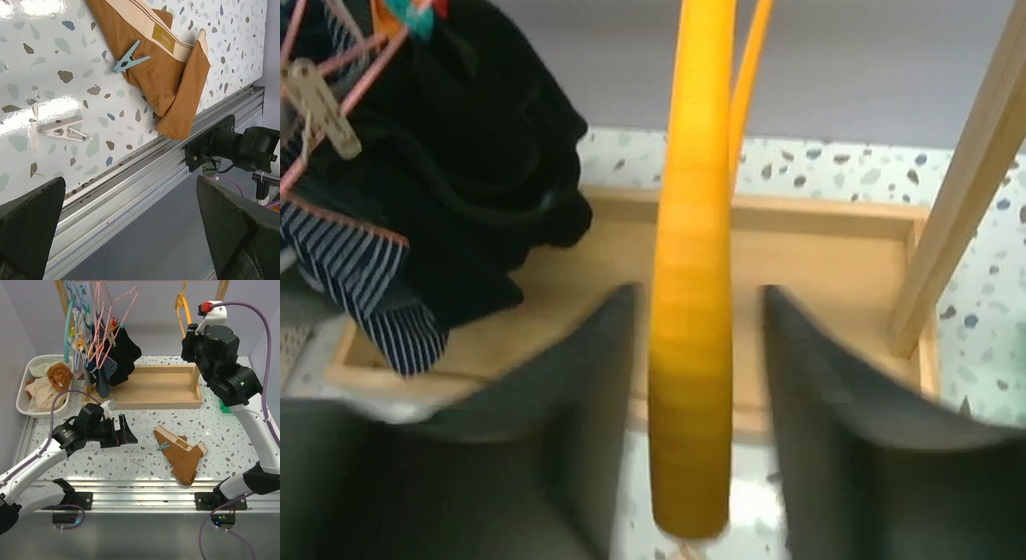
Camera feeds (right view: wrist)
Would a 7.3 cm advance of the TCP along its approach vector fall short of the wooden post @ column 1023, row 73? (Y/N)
Y.

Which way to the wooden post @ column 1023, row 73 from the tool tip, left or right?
Right.

